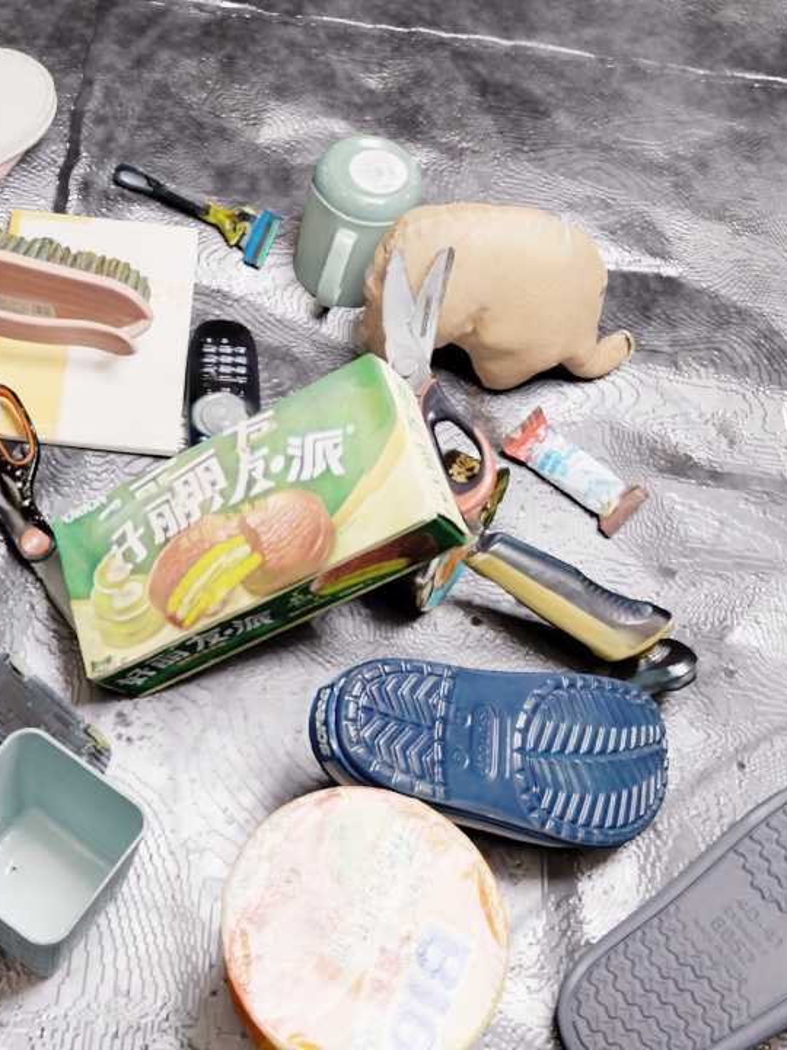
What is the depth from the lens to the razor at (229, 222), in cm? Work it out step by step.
Opposite edges: (112, 173), (272, 243)
Real size across the line of sight ≈ 13.6 cm
Size in pixels = √((272 - 112)² + (243 - 173)²) = 175 px
Focal length ≈ 1340 px
Distance = focal length × real size / size in pixels = 1340 × 13.6 / 175 = 104.1 cm
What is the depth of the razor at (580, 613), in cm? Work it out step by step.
Opposite edges: (463, 557), (696, 670)
Real size across the line of sight ≈ 16.8 cm
Size in pixels = √((696 - 463)² + (670 - 557)²) = 259 px
Distance = focal length × real size / size in pixels = 1340 × 16.8 / 259 = 86.9 cm
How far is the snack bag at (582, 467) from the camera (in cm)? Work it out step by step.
Opposite edges: (518, 424), (630, 516)
Real size across the line of sight ≈ 10.4 cm
Size in pixels = √((630 - 518)² + (516 - 424)²) = 145 px
Distance = focal length × real size / size in pixels = 1340 × 10.4 / 145 = 96.1 cm
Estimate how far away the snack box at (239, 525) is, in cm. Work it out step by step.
Opposite edges: (71, 612), (433, 444)
Real size across the line of sight ≈ 24.1 cm
Size in pixels = √((433 - 71)² + (612 - 444)²) = 399 px
Distance = focal length × real size / size in pixels = 1340 × 24.1 / 399 = 80.9 cm
